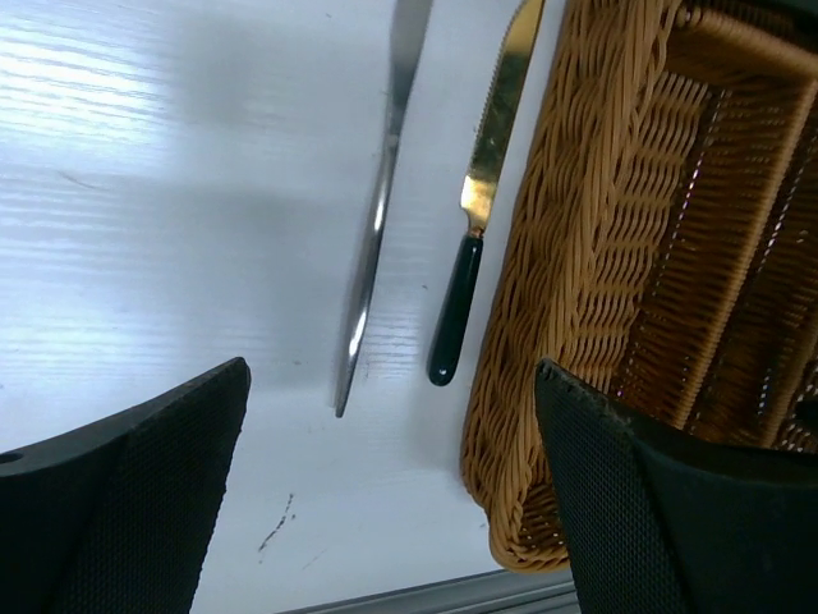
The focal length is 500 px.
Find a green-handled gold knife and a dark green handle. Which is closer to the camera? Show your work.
Green-handled gold knife: pixel (520, 35), depth ≈ 22.3 cm
Dark green handle: pixel (444, 357), depth ≈ 26.5 cm
Compare the depths: 22.3 < 26.5
Closer to the camera: green-handled gold knife
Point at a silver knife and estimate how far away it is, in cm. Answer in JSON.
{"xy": [404, 26], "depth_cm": 20.5}
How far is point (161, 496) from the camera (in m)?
0.097
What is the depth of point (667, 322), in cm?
28.4
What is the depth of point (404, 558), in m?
0.320
